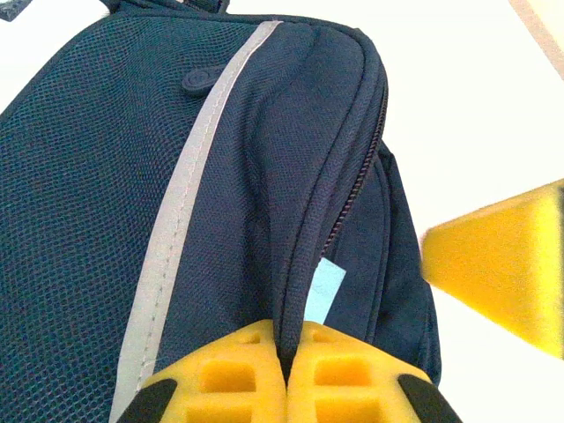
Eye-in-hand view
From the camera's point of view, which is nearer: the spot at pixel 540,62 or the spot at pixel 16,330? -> spot at pixel 16,330
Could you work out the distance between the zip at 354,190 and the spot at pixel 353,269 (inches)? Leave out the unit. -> 3.9
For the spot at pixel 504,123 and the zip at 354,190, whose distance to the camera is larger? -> spot at pixel 504,123
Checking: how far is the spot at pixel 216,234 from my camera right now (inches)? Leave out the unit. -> 4.3
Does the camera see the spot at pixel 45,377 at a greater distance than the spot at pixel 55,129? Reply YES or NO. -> NO
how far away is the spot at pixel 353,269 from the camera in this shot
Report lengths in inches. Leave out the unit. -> 7.3
